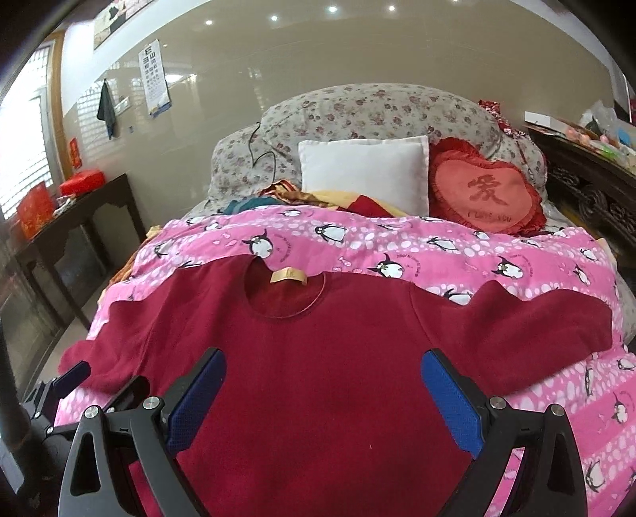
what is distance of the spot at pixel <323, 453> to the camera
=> I'd estimate 16.2 cm.
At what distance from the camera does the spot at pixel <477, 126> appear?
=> That's 59.1 cm.
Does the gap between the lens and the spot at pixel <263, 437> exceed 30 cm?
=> No
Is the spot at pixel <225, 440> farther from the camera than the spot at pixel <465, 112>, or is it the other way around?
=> Farther: the spot at pixel <465, 112>
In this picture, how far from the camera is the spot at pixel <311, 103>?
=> Roughly 68.1 cm from the viewpoint.
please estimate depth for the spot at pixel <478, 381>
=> 16.2 cm from the camera.
